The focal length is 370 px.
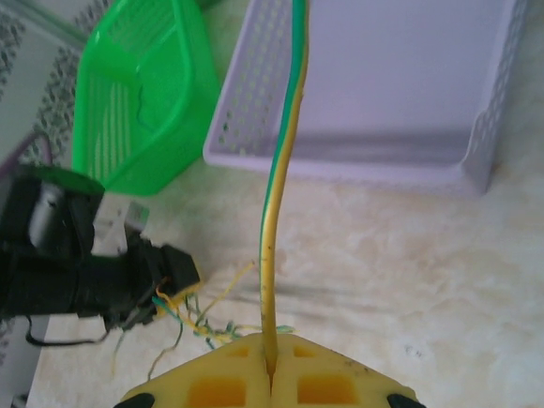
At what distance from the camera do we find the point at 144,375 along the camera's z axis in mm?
462

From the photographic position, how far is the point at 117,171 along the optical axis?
0.45m

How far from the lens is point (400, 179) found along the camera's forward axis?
0.23 metres

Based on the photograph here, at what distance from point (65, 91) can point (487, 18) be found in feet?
2.59

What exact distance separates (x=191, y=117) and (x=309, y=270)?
22.4cm

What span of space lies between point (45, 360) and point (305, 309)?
55.2 centimetres

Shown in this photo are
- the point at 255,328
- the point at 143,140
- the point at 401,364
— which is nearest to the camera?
the point at 401,364

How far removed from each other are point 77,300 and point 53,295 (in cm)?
2.1

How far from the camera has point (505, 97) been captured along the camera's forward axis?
10.88 inches

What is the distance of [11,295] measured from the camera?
276 millimetres

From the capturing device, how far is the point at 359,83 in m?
0.38

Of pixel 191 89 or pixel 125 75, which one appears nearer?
pixel 191 89

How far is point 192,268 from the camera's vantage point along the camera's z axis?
0.40 meters

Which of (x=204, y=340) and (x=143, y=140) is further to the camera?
(x=143, y=140)

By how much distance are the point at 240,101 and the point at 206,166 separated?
13.3 centimetres

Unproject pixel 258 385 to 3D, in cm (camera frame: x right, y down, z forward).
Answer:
(-0.2, 3.3, 6.6)

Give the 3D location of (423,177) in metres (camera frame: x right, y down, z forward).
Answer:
(0.092, -0.016, 0.225)

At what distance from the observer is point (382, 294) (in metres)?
0.30

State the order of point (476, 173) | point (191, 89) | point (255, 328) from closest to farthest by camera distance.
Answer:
1. point (476, 173)
2. point (255, 328)
3. point (191, 89)

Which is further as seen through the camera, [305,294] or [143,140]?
[143,140]

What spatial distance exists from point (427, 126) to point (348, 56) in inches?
5.14

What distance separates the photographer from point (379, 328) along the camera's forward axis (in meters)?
0.30

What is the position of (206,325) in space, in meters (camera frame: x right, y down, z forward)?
(-0.074, 0.138, 0.412)
